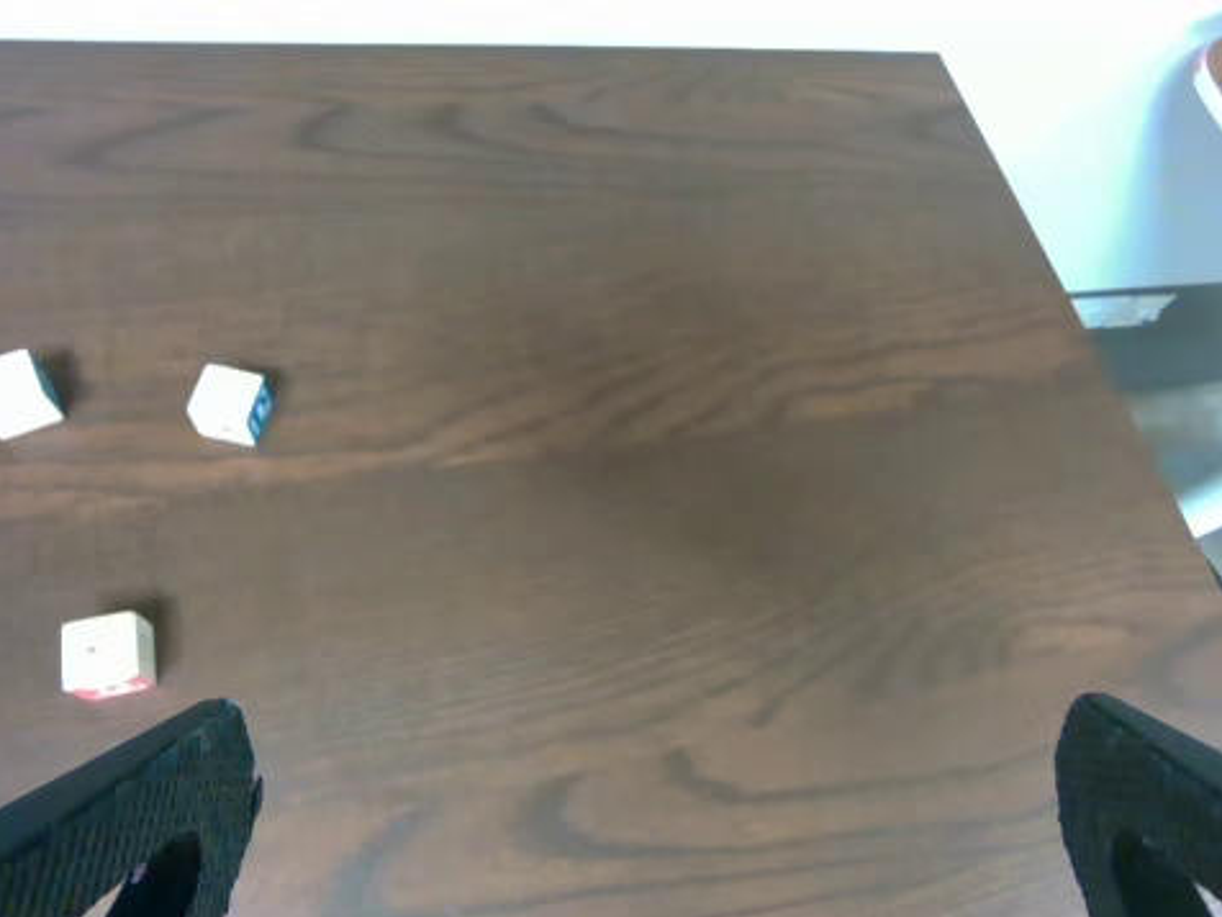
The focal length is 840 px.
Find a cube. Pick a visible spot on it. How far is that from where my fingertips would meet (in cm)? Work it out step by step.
Where the fingertips would meet: at (640, 764), depth ≈ 9.5 cm
Cube: at (229, 407), depth ≈ 44.0 cm
Ahead = object depth − fingertip depth = 44.0 − 9.5 = 34.5 cm
Right of the fingertips ≈ -21.8 cm
Down from the fingertips ≈ -6.2 cm
Straight-line distance = √(ahead² + right² + down²) = √(34.5² + (-21.8)² + (-6.2)²) = 41.3 cm
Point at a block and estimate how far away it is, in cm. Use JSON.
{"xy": [8, 384], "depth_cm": 41.9}
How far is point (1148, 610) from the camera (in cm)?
53.8
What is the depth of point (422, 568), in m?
0.453
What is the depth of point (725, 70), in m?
0.681
